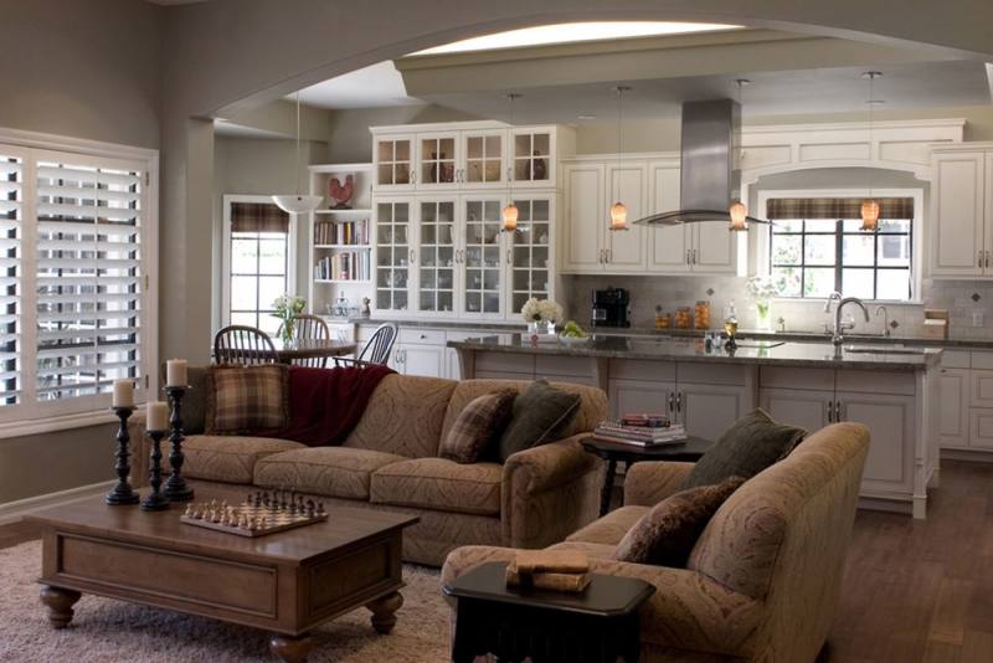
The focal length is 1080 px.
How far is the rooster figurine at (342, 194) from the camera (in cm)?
1097.7
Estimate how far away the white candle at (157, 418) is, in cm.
427.0
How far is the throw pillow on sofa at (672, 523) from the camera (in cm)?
295.9
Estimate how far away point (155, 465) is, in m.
4.289
